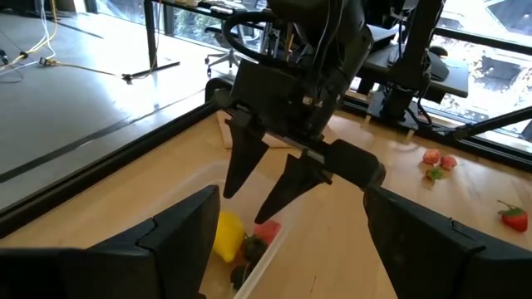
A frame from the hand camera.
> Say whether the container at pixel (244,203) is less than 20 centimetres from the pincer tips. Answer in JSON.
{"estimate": false}
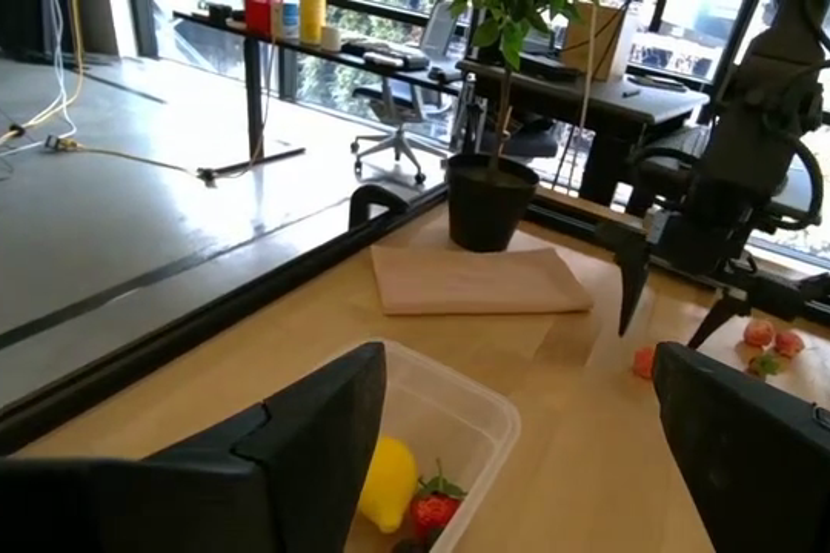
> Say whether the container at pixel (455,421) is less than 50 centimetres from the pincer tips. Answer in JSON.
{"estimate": true}
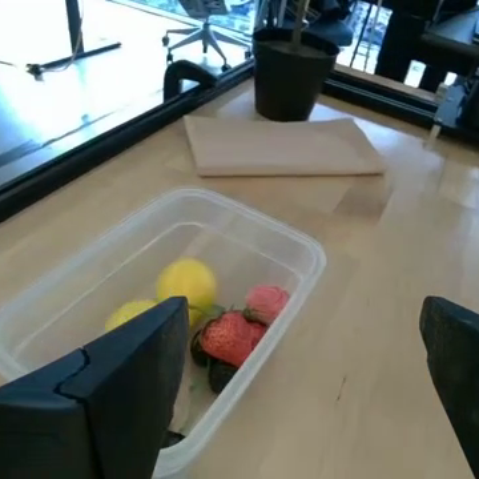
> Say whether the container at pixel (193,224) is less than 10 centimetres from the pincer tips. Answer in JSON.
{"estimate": false}
